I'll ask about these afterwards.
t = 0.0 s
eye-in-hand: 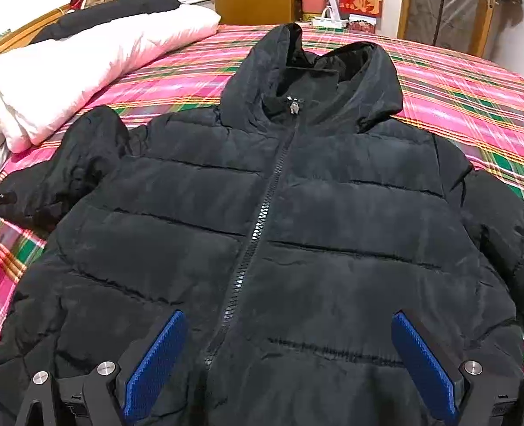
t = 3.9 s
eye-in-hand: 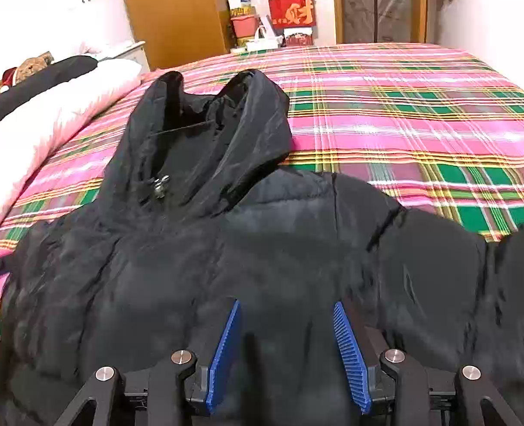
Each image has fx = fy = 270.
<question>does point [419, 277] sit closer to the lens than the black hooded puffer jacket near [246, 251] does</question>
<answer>Yep.</answer>
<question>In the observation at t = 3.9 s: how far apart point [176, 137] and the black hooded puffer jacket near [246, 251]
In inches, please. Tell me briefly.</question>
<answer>Looks like 7.8 inches.</answer>
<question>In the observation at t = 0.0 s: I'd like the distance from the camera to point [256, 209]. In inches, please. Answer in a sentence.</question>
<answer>The depth is 9.3 inches.</answer>
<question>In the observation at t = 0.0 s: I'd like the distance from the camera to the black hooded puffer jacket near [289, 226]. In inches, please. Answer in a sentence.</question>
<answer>I'd say 8.6 inches.</answer>
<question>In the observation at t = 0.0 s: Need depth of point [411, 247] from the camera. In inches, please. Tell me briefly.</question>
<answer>Roughly 7.4 inches.</answer>
